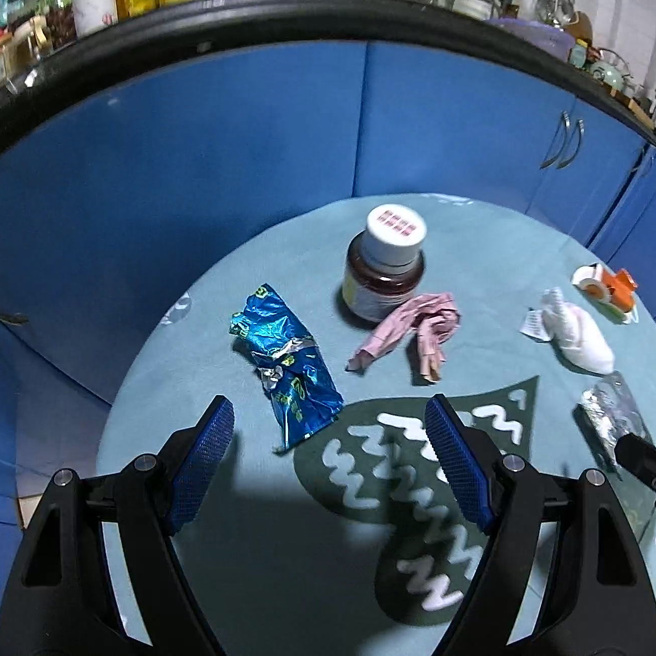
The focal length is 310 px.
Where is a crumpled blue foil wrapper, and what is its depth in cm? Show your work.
Position in the image: (286, 370)
Endpoints: (248, 296), (314, 434)
Span in the image = sqrt((314 - 248)^2 + (434 - 296)^2) = 153 px
Real span ≈ 8.2 cm
Depth = focal length * real span / span in the image = 310 * 8.2 / 153 = 16.6 cm
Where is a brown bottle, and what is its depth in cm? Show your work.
Position in the image: (383, 274)
Endpoints: (346, 257), (423, 269)
Span in the image = sqrt((423 - 346)^2 + (269 - 257)^2) = 78 px
Real span ≈ 4.2 cm
Depth = focal length * real span / span in the image = 310 * 4.2 / 78 = 16.7 cm
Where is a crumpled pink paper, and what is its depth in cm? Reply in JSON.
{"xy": [435, 325], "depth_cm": 17.5}
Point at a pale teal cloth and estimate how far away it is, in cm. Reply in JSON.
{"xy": [249, 581], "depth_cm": 11.3}
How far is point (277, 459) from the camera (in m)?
0.150
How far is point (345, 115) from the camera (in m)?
0.200
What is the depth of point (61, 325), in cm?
21.5
